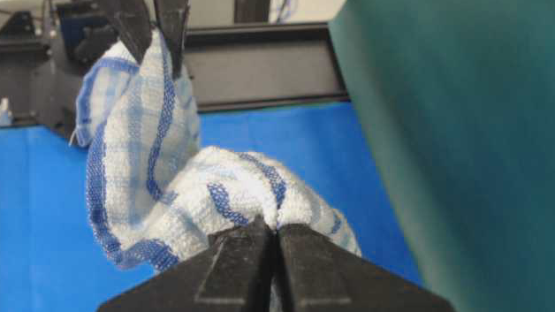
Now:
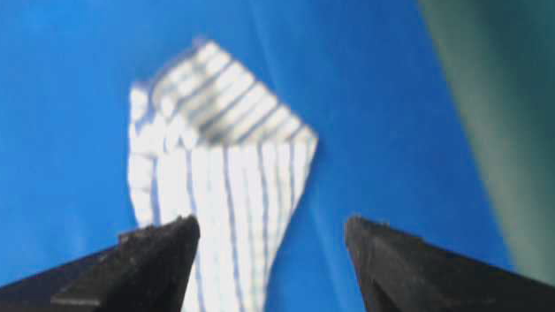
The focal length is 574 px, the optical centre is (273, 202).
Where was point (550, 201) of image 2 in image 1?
out of view
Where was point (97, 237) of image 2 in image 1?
out of view
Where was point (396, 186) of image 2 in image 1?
out of view
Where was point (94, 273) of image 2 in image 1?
on the gripper
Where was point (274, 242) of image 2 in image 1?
out of view
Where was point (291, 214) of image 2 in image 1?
out of view
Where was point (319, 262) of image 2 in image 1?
out of view
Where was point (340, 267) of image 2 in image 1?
out of view
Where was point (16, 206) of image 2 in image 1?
out of view
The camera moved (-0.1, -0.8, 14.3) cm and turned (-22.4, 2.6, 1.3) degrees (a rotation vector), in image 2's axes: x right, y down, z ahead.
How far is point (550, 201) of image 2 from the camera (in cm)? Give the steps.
Match in image 1: out of view, so can't triangulate
Depth ≈ 46.1 cm
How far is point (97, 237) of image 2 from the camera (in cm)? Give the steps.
Match in image 1: out of view, so can't triangulate
Depth ≈ 42.4 cm
